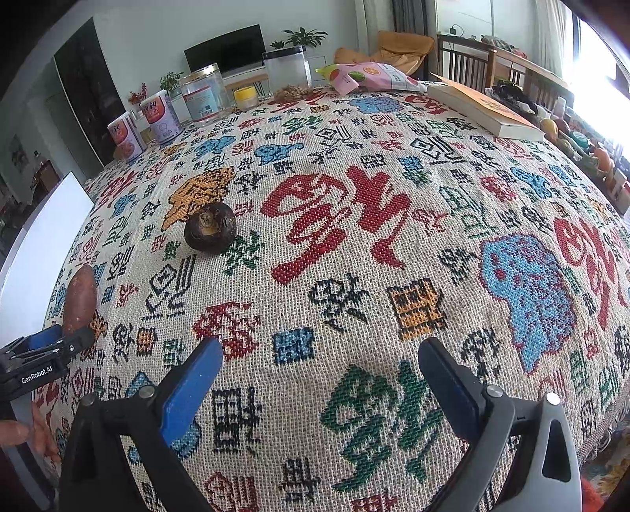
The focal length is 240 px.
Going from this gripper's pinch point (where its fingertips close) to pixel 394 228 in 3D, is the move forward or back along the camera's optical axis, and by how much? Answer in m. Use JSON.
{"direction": "forward", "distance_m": 0.038}

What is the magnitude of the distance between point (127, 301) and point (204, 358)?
0.14m

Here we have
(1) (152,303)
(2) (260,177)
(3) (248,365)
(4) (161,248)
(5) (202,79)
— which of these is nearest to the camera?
(3) (248,365)

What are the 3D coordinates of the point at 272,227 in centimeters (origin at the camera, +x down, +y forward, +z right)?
(-3.3, 18.3, -3.6)

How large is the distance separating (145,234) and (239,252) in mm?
140

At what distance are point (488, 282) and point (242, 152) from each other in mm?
302

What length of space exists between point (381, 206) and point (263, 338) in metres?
0.13

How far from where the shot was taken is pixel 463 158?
209mm

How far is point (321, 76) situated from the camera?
39.0 cm

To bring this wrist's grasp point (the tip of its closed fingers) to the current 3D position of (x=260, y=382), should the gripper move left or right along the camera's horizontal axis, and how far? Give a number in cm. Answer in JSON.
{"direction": "left", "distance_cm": 3.3}

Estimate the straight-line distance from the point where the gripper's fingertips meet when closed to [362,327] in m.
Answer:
0.02

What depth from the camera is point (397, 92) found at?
368mm

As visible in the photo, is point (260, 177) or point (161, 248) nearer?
point (161, 248)

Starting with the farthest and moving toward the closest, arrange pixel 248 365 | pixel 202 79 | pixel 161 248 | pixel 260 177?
pixel 202 79
pixel 260 177
pixel 161 248
pixel 248 365

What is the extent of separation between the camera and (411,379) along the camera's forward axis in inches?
4.28

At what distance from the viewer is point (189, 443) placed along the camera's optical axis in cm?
10.0

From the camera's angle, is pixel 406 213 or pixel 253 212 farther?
pixel 253 212

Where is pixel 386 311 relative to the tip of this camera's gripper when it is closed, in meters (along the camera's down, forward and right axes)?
(-0.013, 0.004, 0.037)

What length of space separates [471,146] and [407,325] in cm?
24.8

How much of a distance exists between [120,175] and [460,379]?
619 mm

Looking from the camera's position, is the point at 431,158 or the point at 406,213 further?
the point at 431,158

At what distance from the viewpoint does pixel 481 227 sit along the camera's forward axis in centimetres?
15.4

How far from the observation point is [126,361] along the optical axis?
133mm

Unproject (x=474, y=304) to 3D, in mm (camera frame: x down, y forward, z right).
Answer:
(20, 123, 94)

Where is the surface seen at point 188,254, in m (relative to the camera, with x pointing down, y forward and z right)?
(-0.014, 0.184, -0.109)

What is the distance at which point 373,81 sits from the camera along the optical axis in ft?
1.12

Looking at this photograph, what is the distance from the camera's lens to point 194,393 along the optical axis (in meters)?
0.08
